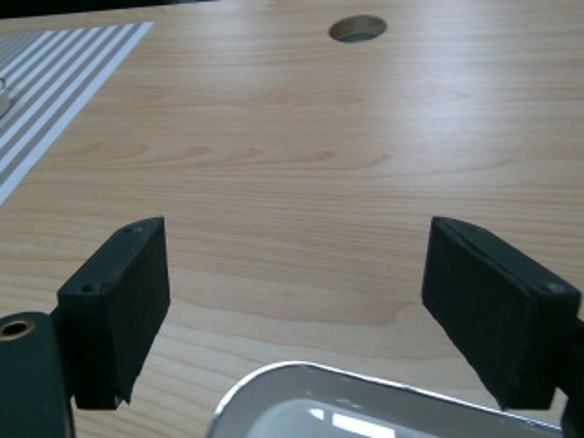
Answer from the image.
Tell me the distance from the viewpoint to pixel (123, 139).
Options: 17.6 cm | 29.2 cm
29.2 cm

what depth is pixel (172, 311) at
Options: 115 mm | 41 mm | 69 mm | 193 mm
193 mm

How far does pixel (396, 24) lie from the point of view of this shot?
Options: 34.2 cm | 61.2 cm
34.2 cm

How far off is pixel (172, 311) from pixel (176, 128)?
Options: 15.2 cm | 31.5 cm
15.2 cm

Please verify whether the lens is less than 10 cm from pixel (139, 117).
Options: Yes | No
No

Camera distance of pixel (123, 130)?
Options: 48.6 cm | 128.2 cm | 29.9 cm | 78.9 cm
29.9 cm

